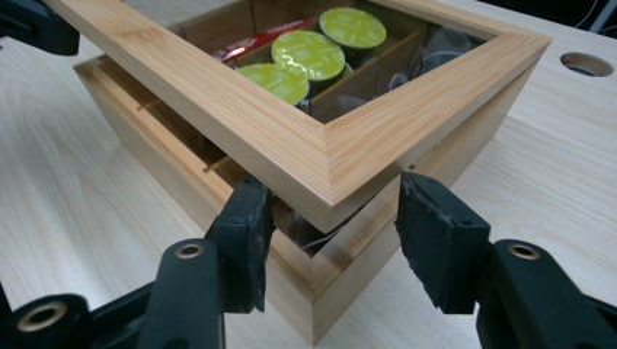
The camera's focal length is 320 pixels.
**depth of the spot at (403, 48)
I need it in m.**
0.232

**Camera distance of the spot at (264, 317), in m?**
0.179

**The spot at (562, 57) farther than the spot at (514, 173) by, in m?**
0.115

**How far into the scene is the spot at (502, 160), counting from the camera, in m?**
0.254

**How far is the spot at (534, 121) from where the picture was taken, in m?**
0.285

**i need the depth for the spot at (101, 272)
I need it in m.**
0.198

**Compute the norm of the vector from the spot at (264, 317) to the spot at (502, 160). I need it in m.**
0.218

**Estimate the real-world distance between the spot at (403, 48) and the spot at (562, 57). I need it in m.**
0.259

